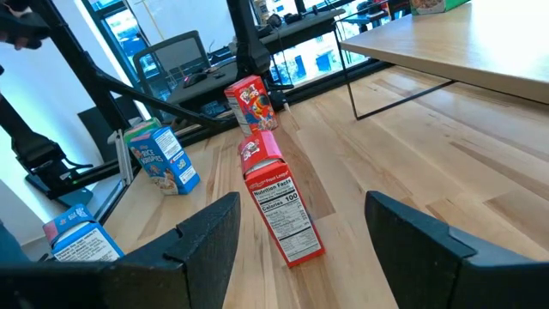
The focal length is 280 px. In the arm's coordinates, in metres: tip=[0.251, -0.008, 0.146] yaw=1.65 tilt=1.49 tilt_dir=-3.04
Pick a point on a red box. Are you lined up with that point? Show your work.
Red box: pixel (269, 179)
Where the gripper would land if lowered vertically: below the picture
Error right in the picture ≈ -0.036 m
Error up in the picture ≈ 0.113 m
Picture right, in the arm's axes = (cos(yaw), sin(yaw)) = (cos(1.65), sin(1.65)) = (-0.079, 0.997)
Picture up, in the arm's axes = (-sin(yaw), cos(yaw)) = (-0.997, -0.079)
Move = error right × picture right + error up × picture up = -0.036 × (-0.079, 0.997) + 0.113 × (-0.997, -0.079) = (-0.110, -0.045) m
Target = tip + move = (0.251, -0.008) + (-0.110, -0.045) = (0.141, -0.053) m
Length of the move = √((-0.110)² + (-0.045)²) = 0.119 m
Lined up (within 0.02 m)? 0.119 ≥ 0.02, so no
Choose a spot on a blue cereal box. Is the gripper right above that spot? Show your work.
Blue cereal box: pixel (155, 147)
Where the gripper would land if lowered vertically: below the picture
Error right in the picture ≈ -0.249 m
Error up in the picture ≈ 0.338 m
Picture right, in the arm's axes = (cos(yaw), sin(yaw)) = (cos(1.65), sin(1.65)) = (-0.079, 0.997)
Picture up, in the arm's axes = (-sin(yaw), cos(yaw)) = (-0.997, -0.079)
Move = error right × picture right + error up × picture up = -0.249 × (-0.079, 0.997) + 0.338 × (-0.997, -0.079) = (-0.317, -0.275) m
Target = tip + move = (0.251, -0.008) + (-0.317, -0.275) = (-0.066, -0.283) m
Length of the move = √((-0.317)² + (-0.275)²) = 0.420 m
Lined up (within 0.02 m)? 0.420 ≥ 0.02, so no
